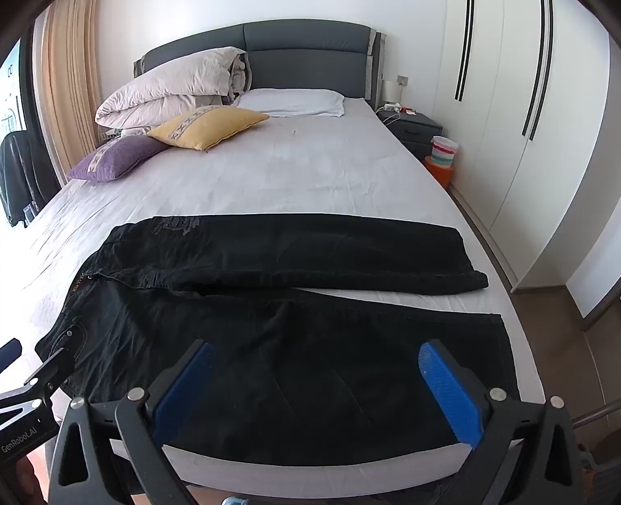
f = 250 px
Q: How far does the spot at (399, 116) lie from the point of view of this shot?
A: Approximately 151.1 cm
Q: How far does the white pillow seen at (291, 102) lie from the point of view of this shot?
A: Approximately 125.6 cm
Q: How much distance separates the camera from the bed seen at (274, 176)?
A: Approximately 61.1 cm
Q: Tell me the distance from the camera to the folded duvet seen at (173, 92).
A: Approximately 101.5 cm
Q: how far apart the folded duvet seen at (173, 92) and the white pillow seen at (291, 102)
A: Approximately 68.1 cm
Q: Estimate the distance between the camera and the nightstand seen at (413, 126).
A: Approximately 147.7 cm
